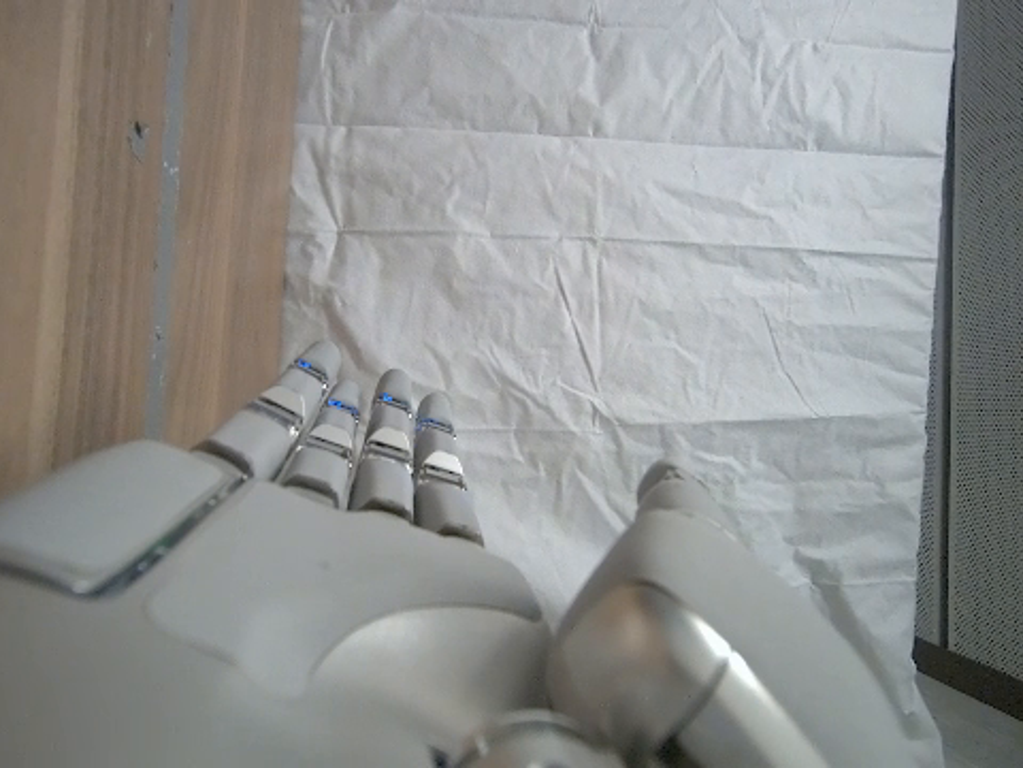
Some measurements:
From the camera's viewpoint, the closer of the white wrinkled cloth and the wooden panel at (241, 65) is the wooden panel.
